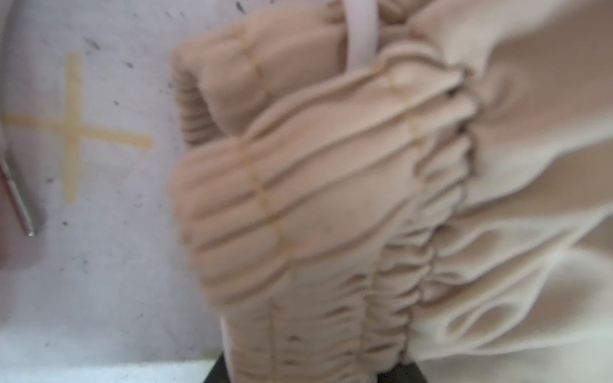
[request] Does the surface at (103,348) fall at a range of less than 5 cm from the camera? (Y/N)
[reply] N
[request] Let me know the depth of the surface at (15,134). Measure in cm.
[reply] 7.3 cm
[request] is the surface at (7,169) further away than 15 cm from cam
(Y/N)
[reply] N
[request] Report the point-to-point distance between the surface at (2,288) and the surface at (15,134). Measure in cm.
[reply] 3.9 cm
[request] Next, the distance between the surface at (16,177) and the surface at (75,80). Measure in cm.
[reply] 2.6 cm
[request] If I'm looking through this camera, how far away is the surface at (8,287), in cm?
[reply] 8.6 cm
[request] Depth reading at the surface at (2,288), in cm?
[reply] 8.5 cm
